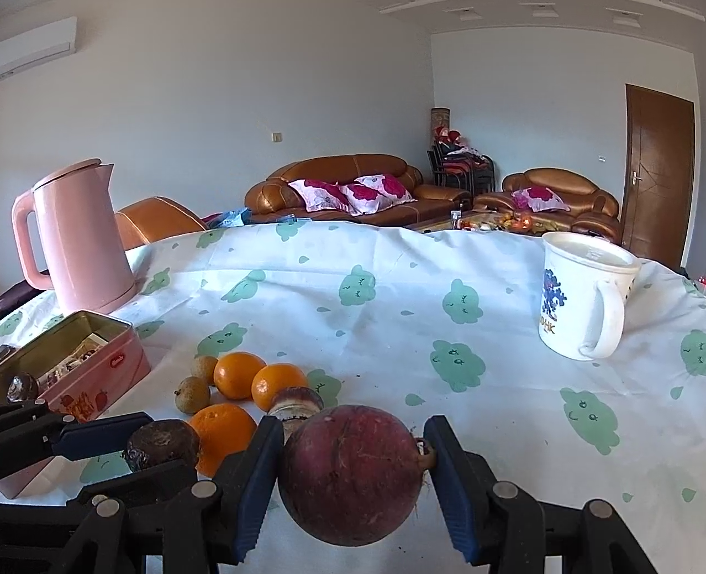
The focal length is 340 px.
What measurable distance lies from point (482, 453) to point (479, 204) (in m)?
3.428

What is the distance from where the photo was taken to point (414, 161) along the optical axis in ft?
13.560

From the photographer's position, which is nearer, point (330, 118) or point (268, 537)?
point (268, 537)

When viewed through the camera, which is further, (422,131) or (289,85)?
(422,131)

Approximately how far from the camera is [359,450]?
0.088 meters

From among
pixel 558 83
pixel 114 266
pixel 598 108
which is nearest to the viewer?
pixel 114 266

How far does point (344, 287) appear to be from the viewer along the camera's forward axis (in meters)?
0.400

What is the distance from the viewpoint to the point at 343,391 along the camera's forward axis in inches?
9.27

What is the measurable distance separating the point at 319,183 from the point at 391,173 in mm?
1089

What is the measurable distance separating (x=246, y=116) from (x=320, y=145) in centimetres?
83.4

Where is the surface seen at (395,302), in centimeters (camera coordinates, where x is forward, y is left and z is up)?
(37.1, -4.7, -1.6)

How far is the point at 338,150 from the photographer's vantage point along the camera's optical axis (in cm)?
330.5

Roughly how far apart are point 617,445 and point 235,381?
27.4cm

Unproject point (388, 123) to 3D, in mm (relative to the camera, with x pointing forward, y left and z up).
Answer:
(3685, -414, 1958)

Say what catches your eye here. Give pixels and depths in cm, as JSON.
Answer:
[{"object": "white mug", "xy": [583, 297], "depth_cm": 22.9}, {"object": "large reddish-purple fruit", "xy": [352, 475], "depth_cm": 8.3}, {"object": "pink kettle", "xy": [74, 236], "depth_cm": 35.4}]

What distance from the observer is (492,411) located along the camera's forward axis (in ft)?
0.675

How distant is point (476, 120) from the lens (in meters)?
3.852

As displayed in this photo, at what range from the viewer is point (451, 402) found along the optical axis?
0.217m
